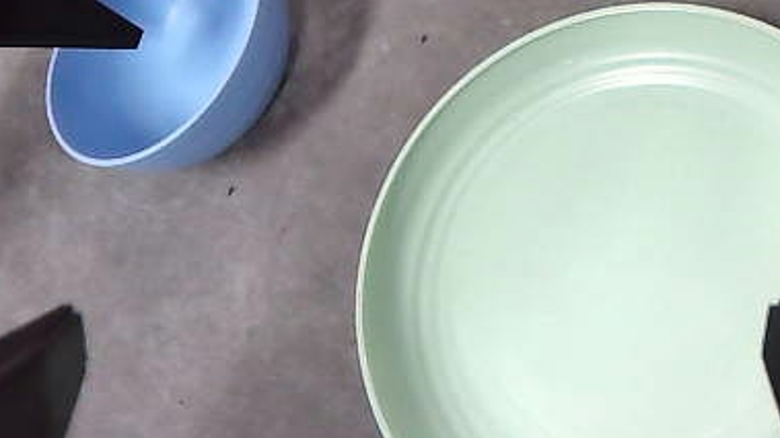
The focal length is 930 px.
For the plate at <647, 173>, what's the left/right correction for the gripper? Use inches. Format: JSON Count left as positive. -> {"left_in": -3.2}
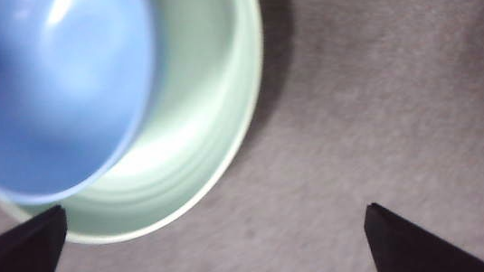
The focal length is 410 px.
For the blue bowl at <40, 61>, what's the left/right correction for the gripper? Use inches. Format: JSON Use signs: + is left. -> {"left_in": 4.3}
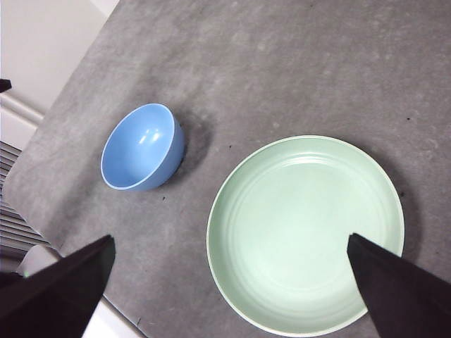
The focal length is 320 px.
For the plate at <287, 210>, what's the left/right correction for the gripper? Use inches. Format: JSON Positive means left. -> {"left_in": -2.4}
